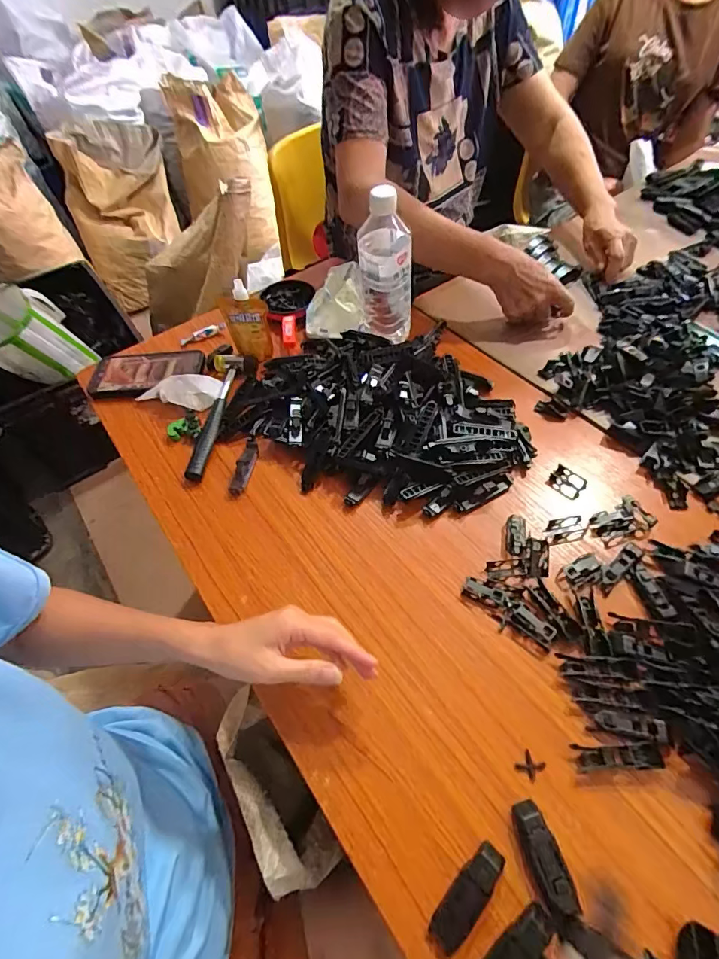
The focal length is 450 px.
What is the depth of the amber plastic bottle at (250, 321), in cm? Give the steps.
Edges: (234, 279), (262, 363)
Real size: about 12.7 cm
Size in the image = sqrt((262 - 234)^2 + (363 - 279)^2) = 89 px
Depth = focal length * real size / size in the image = 450 * 12.7 / 89 = 64.2 cm
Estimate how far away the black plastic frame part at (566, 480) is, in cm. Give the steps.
Edges: (550, 473), (582, 492)
Real size: about 4.3 cm
Size in the image = sqrt((582 - 550)^2 + (492 - 473)^2) = 37 px
Depth = focal length * real size / size in the image = 450 * 4.3 / 37 = 52.3 cm
